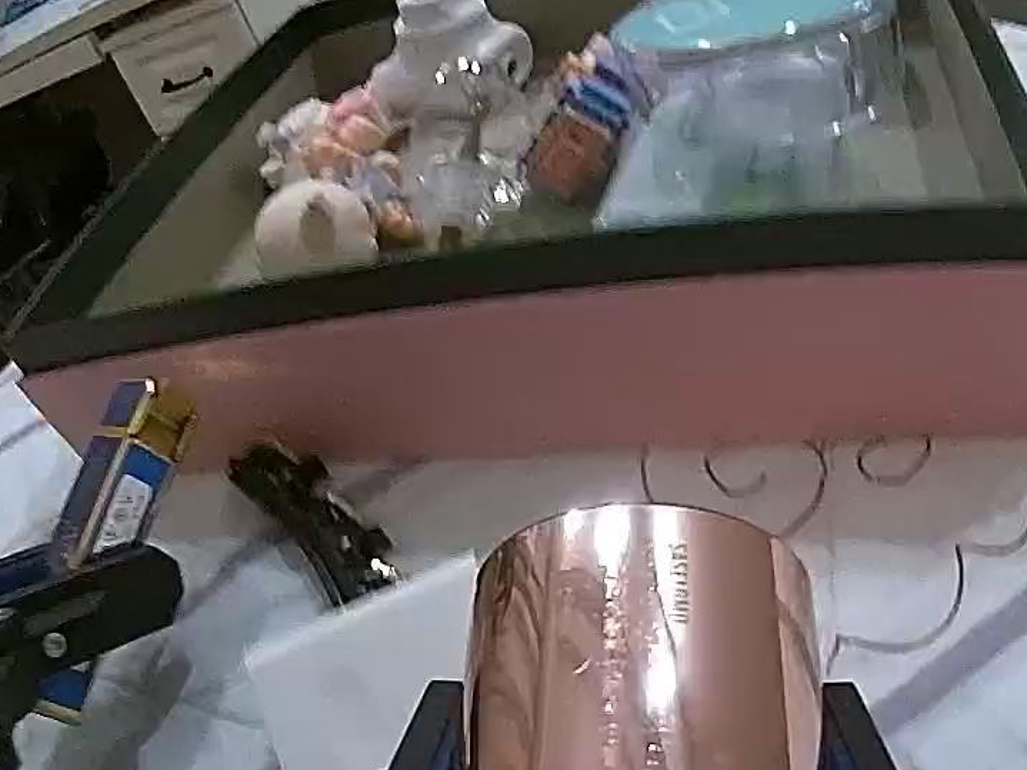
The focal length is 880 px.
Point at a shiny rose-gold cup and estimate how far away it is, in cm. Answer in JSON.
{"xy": [640, 716], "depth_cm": 8.8}
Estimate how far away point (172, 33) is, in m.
1.002
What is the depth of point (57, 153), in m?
1.527
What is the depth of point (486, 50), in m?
0.311
